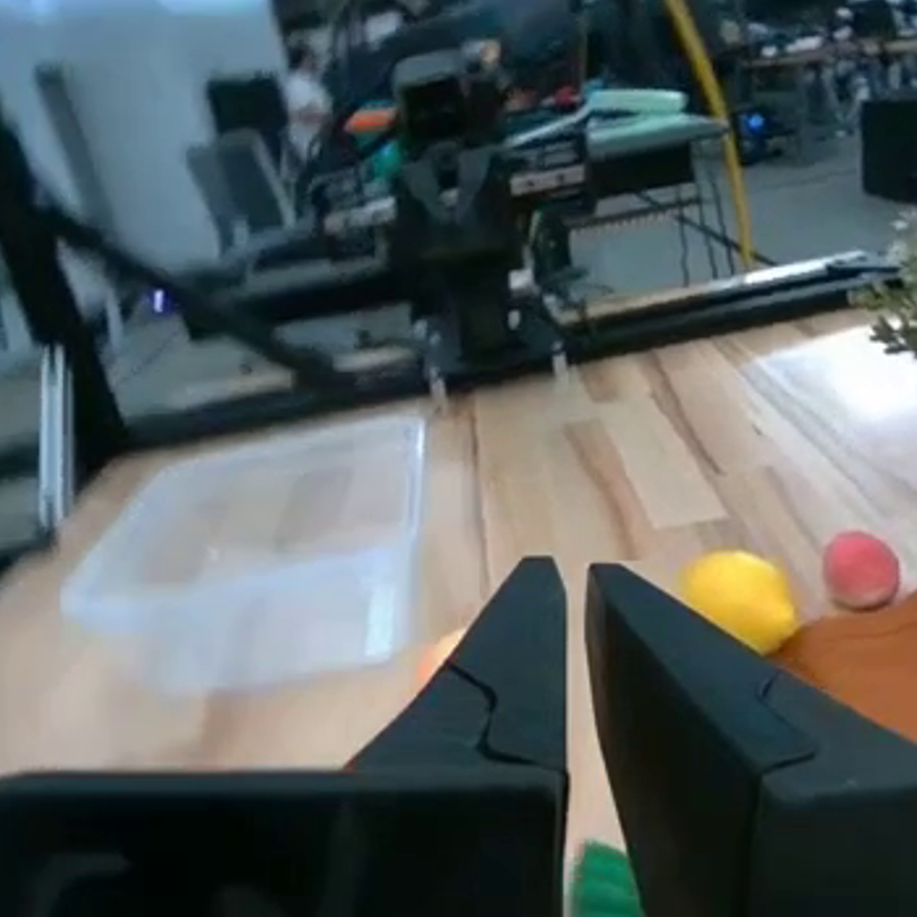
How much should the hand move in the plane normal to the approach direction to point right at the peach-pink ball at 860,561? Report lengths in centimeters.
The sideways and vertical offset from the gripper's axis to the peach-pink ball at 860,561 is 15.5 centimeters to the right and 11.8 centimeters down.
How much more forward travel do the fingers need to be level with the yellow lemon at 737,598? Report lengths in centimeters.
The approach depth from the fingertips to the yellow lemon at 737,598 is about 20.2 centimeters.
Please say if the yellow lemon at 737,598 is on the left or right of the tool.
In the photo, the yellow lemon at 737,598 is found to the right of the gripper.
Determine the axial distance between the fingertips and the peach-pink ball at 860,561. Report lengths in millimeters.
Moving straight along its axis, the tool tip reaches the level of the peach-pink ball at 860,561 after 233 millimeters.
